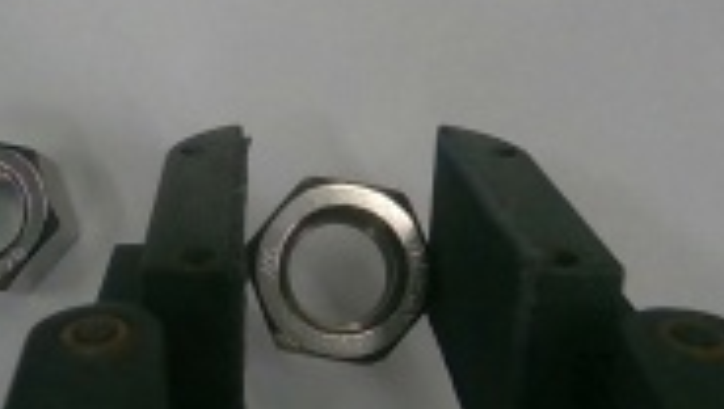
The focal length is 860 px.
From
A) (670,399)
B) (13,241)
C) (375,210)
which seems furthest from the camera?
(13,241)

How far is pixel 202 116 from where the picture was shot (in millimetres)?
131

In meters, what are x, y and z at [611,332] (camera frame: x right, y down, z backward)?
(0.021, 0.011, -0.078)

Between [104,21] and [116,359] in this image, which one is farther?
[104,21]

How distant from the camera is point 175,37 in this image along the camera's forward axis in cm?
13.2

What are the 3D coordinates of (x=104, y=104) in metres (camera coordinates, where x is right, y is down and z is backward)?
(-0.040, -0.016, -0.130)

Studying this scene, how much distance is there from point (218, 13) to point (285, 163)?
0.03 metres

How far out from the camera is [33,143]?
0.13 m

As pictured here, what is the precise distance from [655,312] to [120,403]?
0.152 ft

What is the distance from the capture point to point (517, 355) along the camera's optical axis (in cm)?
7.8

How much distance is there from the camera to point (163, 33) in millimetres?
132

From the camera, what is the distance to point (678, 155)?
0.439ft

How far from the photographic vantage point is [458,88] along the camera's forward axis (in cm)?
13.3

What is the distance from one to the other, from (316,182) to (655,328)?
0.04m

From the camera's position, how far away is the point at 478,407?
0.09 m

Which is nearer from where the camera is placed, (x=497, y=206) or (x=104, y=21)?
(x=497, y=206)

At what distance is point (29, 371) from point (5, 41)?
0.269 ft

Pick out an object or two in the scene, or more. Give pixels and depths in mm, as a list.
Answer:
- steel hex nut (336,269): 111 mm
